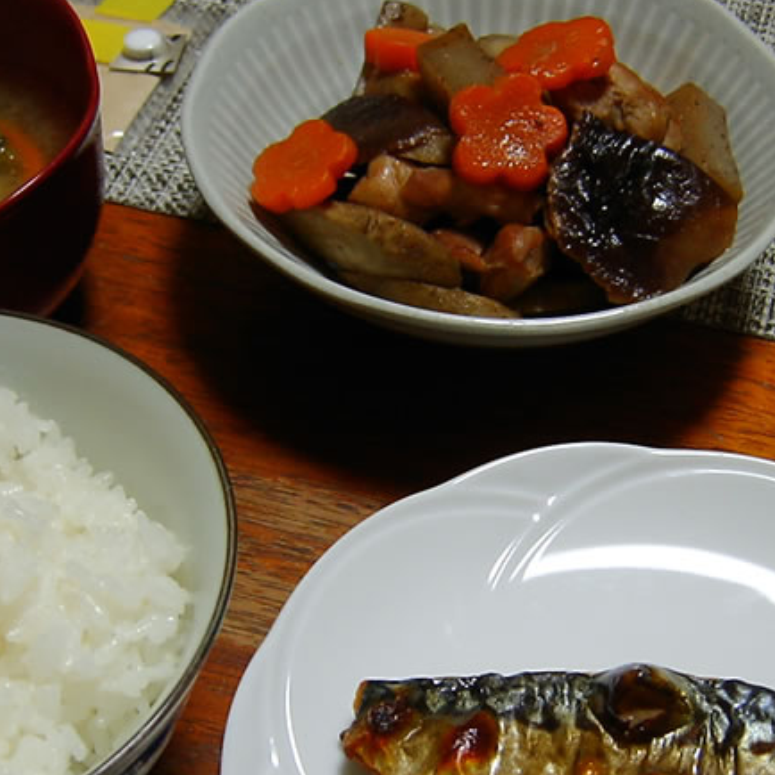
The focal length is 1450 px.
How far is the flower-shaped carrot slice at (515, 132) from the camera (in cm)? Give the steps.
Endpoints: (451, 127), (567, 127)
Physical size ≈ 3.1 cm
Size in the image = 567 - 451 = 116 px
Depth = focal length · physical size / size in the image = 1450 · 3.1 / 116 = 38.8 cm
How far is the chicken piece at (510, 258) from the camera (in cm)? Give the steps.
Endpoints: (508, 223), (508, 303)
Physical size ≈ 2.0 cm
Size in the image = 303 - 223 = 80 px
Depth = focal length · physical size / size in the image = 1450 · 2.0 / 80 = 36.2 cm
